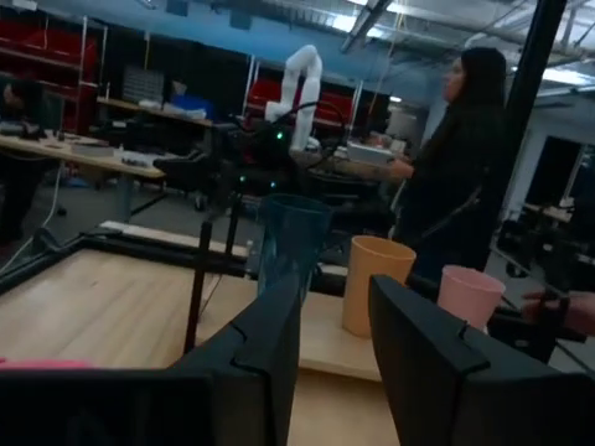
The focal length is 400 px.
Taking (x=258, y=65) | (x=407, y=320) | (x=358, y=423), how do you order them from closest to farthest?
1. (x=407, y=320)
2. (x=358, y=423)
3. (x=258, y=65)

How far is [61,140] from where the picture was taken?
7.586 ft

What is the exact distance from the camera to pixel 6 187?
7.868ft

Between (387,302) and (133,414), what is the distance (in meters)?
0.064

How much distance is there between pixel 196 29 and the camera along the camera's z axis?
4.550 m

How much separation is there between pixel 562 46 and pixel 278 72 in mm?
3110

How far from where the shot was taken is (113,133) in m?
2.327

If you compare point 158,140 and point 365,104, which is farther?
point 365,104

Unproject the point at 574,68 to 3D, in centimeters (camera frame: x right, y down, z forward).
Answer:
(311.0, -173.3, 441.5)

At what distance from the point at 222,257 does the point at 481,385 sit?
73.2 centimetres

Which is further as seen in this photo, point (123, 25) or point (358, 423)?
point (123, 25)

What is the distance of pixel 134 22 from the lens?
4.452m

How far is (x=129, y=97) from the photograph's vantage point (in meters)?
4.340

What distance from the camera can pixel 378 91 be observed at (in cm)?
480.7

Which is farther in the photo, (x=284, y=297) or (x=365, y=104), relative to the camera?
(x=365, y=104)

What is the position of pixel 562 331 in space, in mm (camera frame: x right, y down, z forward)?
(522, 214, 771)

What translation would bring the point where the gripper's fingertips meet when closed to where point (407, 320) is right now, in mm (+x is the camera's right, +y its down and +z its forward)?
(9, -1, -31)

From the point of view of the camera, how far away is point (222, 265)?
74.0 centimetres

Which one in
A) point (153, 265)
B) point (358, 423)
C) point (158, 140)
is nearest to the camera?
point (358, 423)

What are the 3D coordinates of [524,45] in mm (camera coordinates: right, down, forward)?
(392, -307, 681)

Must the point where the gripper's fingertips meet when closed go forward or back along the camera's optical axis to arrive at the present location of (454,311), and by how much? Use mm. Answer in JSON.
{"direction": "forward", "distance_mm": 409}

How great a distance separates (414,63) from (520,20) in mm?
1164

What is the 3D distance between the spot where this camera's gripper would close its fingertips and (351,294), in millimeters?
440

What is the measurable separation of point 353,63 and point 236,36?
55.39 inches

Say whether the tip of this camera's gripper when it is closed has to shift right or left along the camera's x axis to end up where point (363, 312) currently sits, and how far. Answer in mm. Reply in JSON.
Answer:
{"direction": "right", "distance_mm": 76}

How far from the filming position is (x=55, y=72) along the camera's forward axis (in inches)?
163.91

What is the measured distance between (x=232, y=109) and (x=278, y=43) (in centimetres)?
96.9
